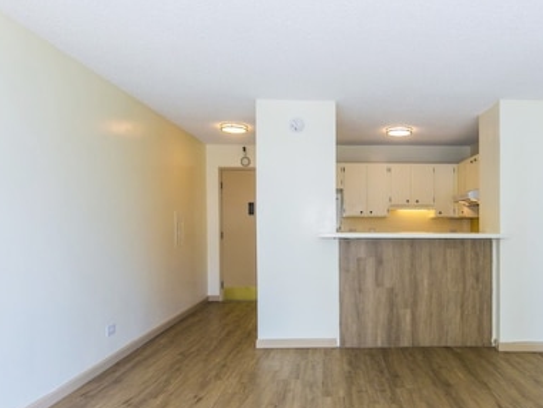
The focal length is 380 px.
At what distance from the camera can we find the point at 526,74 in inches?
110

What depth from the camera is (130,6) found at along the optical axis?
230cm

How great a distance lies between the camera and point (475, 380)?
2747mm

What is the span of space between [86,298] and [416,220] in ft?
14.5

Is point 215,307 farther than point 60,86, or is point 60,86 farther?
point 215,307

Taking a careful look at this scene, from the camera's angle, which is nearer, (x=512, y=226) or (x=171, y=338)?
(x=512, y=226)

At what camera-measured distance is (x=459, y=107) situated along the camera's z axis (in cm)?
377

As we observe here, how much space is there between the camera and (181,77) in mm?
3393

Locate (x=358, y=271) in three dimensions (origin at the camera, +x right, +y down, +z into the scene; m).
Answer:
(0.90, 0.69, 3.81)

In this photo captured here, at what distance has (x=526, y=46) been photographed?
2325mm

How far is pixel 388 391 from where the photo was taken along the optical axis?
2.67 metres

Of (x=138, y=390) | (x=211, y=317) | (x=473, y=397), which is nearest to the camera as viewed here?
(x=473, y=397)

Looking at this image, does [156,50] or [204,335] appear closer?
[156,50]

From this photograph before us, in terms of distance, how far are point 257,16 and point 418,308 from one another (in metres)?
3.00

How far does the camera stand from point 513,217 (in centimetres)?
340

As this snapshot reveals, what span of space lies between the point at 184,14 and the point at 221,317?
12.8ft

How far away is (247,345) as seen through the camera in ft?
13.0

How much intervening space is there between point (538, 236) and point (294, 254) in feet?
7.94

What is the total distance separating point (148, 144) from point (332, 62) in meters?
2.33

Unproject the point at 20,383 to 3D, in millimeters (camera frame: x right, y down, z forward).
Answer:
(-1468, 1085, 2611)

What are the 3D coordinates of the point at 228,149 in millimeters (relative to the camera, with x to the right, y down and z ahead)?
(-604, -844, 6272)

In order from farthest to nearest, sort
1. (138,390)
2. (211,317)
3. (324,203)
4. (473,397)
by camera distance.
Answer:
1. (211,317)
2. (324,203)
3. (138,390)
4. (473,397)

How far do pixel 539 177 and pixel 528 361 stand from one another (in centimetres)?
175
